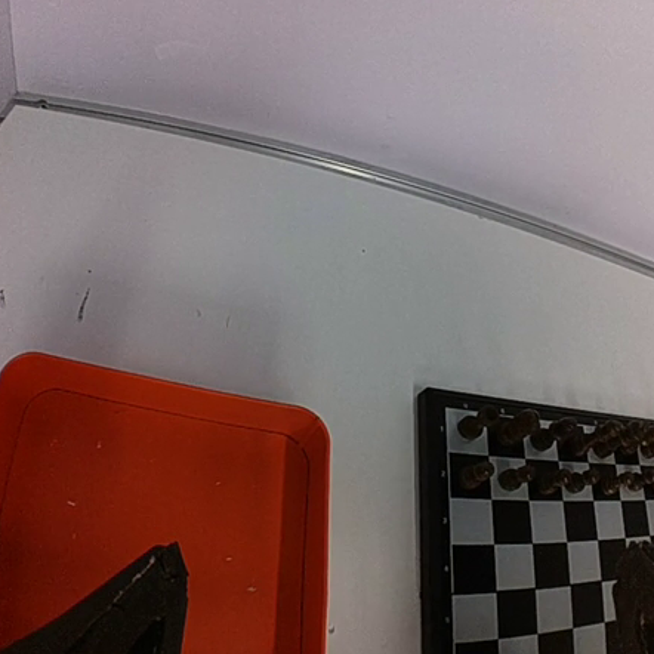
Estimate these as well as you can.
Prompt: Would a person carrying the orange tray at (x=101, y=465) over to the board at (x=515, y=564) have to move it toward the right or the left side of the photo? Format: JSON
Response: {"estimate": "right"}

Prompt: Taking the board at (x=515, y=564) as the starting point, is the orange tray at (x=101, y=465) up or down in the frame? Format: JSON
Response: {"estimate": "up"}

